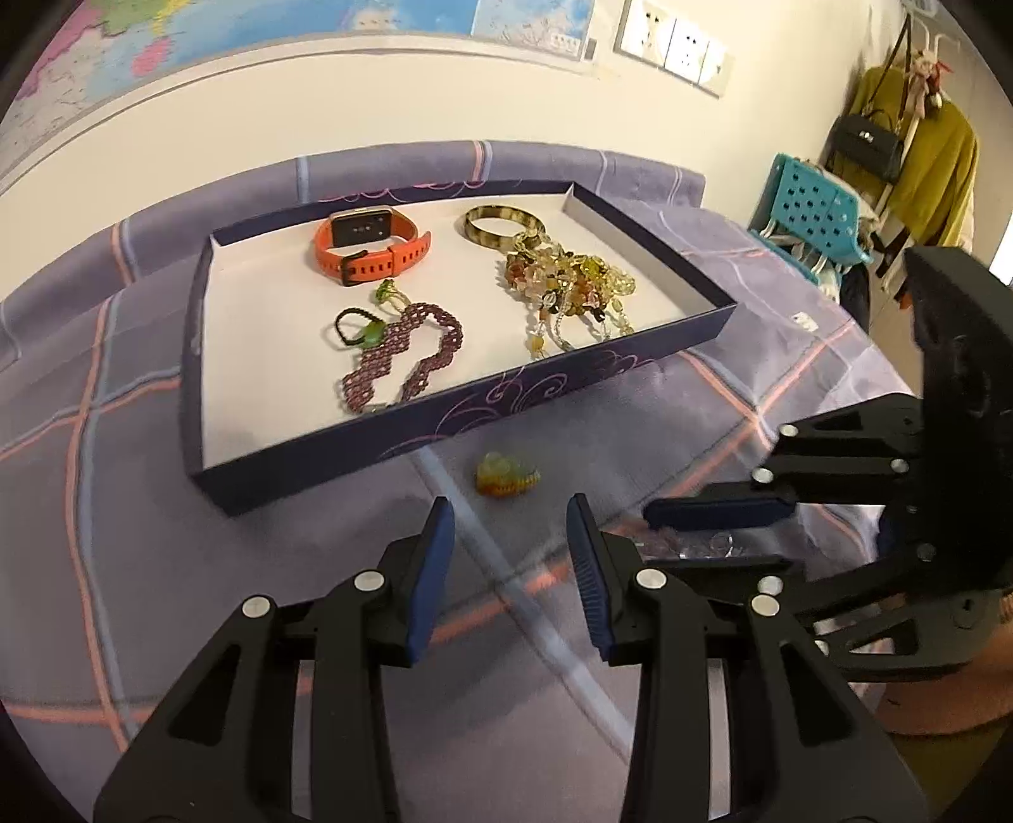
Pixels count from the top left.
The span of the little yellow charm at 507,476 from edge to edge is 23 mm.
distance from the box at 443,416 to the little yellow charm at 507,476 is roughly 32 mm
